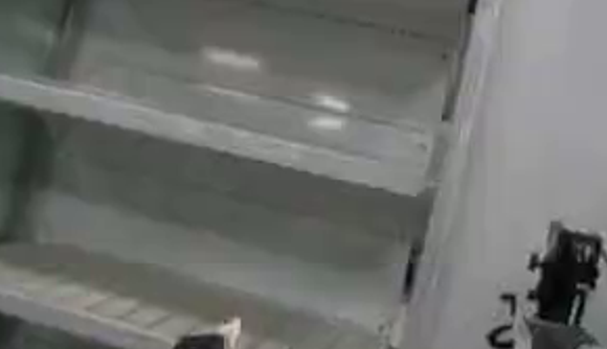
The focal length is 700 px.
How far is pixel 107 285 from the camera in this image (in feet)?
4.665

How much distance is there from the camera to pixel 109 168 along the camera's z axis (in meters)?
1.615

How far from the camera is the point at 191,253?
1.564m

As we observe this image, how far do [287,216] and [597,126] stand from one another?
721 mm

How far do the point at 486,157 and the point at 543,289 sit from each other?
449 mm

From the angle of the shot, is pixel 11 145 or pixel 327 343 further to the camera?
pixel 11 145

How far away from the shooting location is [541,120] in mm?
1529

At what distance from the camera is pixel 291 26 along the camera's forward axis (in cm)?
153.3

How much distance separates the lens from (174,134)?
1.176 metres

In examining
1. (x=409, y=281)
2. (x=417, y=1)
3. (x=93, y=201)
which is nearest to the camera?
(x=409, y=281)

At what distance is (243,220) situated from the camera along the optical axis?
1533 millimetres

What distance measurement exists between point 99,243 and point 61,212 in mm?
117

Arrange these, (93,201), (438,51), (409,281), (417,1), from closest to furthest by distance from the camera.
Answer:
(409,281) < (417,1) < (438,51) < (93,201)

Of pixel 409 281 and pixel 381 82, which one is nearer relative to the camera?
pixel 409 281

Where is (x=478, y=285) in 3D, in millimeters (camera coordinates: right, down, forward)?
(395, 249, 1528)

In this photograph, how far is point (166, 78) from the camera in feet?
5.255

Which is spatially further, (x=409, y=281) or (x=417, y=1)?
(x=417, y=1)

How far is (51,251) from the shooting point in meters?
1.574

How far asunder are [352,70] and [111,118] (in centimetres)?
53.2

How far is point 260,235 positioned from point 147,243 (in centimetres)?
26.6

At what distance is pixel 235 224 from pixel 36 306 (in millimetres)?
449

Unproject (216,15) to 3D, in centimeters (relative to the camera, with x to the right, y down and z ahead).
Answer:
(-18.9, -35.2, 157.5)

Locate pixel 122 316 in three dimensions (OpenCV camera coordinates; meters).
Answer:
(-0.320, 0.254, 1.264)
